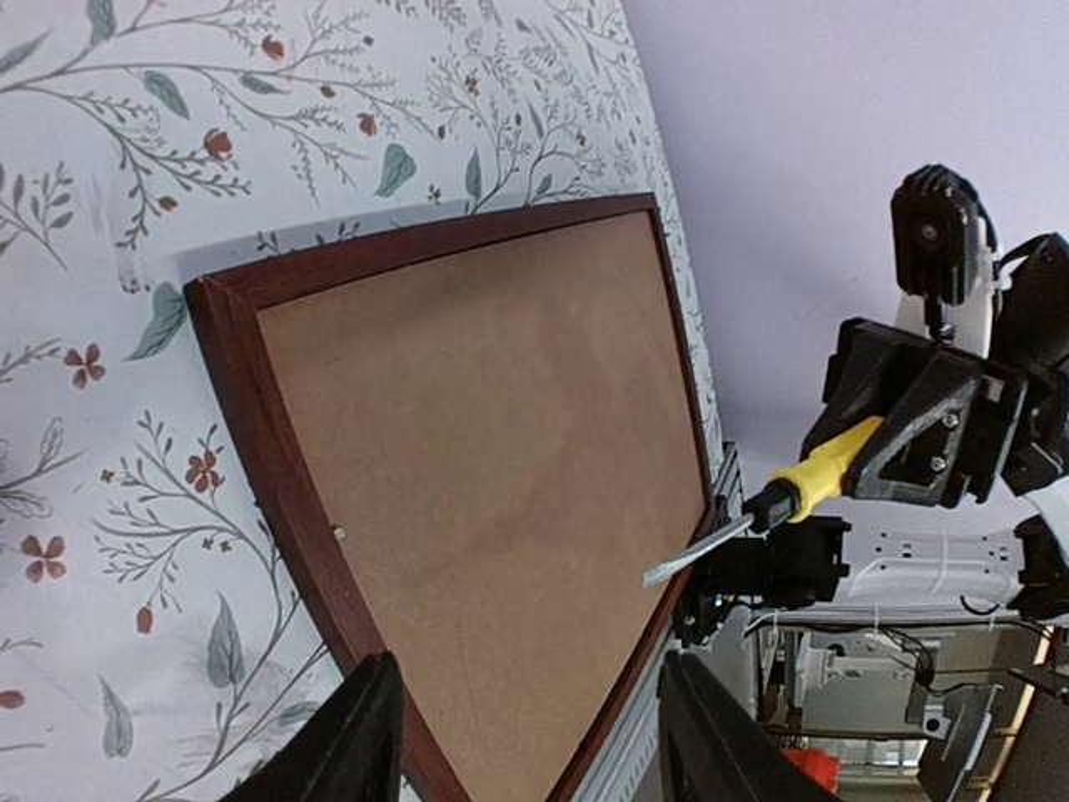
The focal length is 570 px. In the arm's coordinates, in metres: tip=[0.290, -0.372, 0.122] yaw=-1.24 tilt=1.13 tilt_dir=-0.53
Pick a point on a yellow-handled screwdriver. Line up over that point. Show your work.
Yellow-handled screwdriver: at (792, 493)
Going straight down, the gripper lands at: (218, 593)
Gap right in the image ≈ 0.105 m
Gap up in the image ≈ 0.033 m
Image right, in the arm's axes = (cos(yaw), sin(yaw)) = (cos(-1.24), sin(-1.24)) = (0.325, -0.946)
Image up, in the arm's axes = (-sin(yaw), cos(yaw)) = (0.946, 0.325)
Move = gap right * image right + gap up * image up = 0.105 * (0.325, -0.946) + 0.033 * (0.946, 0.325) = (0.065, -0.089) m
Target = tip + move = (0.290, -0.372) + (0.065, -0.089) = (0.355, -0.461) m
Length of the move = sqrt(0.065^2 + (-0.089)^2) = 0.110 m
Lined up already (within 0.02 m)? 0.110 >= 0.02, so no
